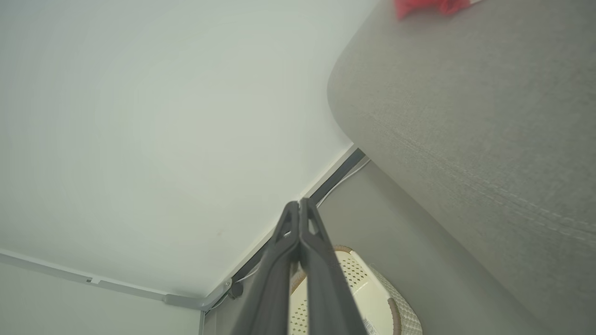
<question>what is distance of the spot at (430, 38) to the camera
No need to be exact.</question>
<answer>24 cm</answer>
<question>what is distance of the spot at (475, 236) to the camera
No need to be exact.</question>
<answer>19 cm</answer>
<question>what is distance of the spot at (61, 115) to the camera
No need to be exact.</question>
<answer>51 cm</answer>
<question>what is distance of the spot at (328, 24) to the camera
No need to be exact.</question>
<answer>55 cm</answer>
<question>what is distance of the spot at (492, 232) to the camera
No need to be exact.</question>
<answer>17 cm</answer>
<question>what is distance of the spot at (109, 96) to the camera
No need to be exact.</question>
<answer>52 cm</answer>
